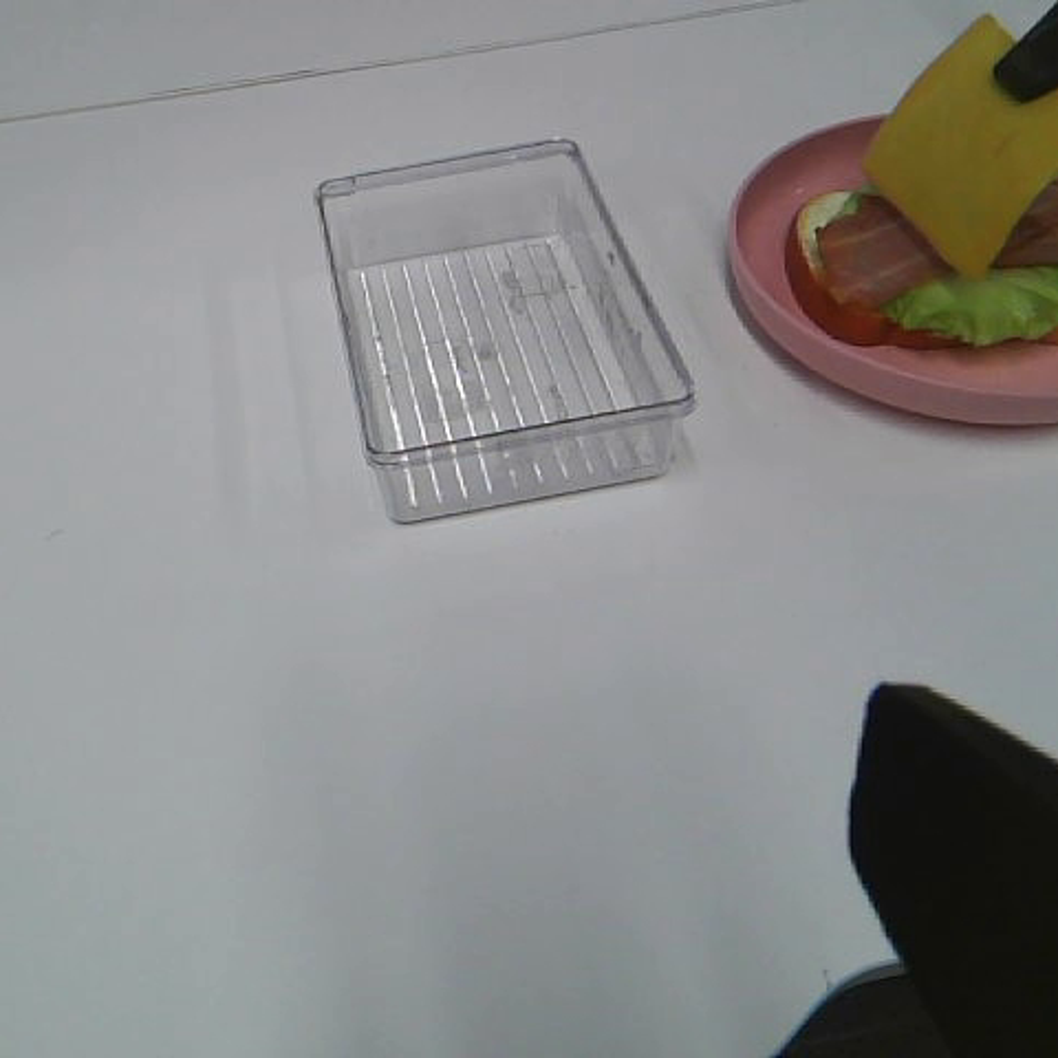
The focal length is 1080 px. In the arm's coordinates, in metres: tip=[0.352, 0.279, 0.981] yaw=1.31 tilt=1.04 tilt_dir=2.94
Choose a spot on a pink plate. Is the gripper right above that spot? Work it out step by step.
Pink plate: pixel (1017, 384)
Going straight down, the gripper lands: below the image
Gap right in the image ≈ 0.244 m
Gap up in the image ≈ 0.278 m
Image right, in the arm's axes = (cos(yaw), sin(yaw)) = (cos(1.31), sin(1.31)) = (0.258, 0.966)
Image up, in the arm's axes = (-sin(yaw), cos(yaw)) = (-0.966, 0.258)
Move = gap right × image right + gap up × image up = 0.244 × (0.258, 0.966) + 0.278 × (-0.966, 0.258) = (-0.206, 0.307) m
Target = tip + move = (0.352, 0.279) + (-0.206, 0.307) = (0.146, 0.586) m
Distance to move = √((-0.206)² + 0.307²) = 0.370 m
Lined up (within 0.02 m)? 0.370 ≥ 0.02, so no
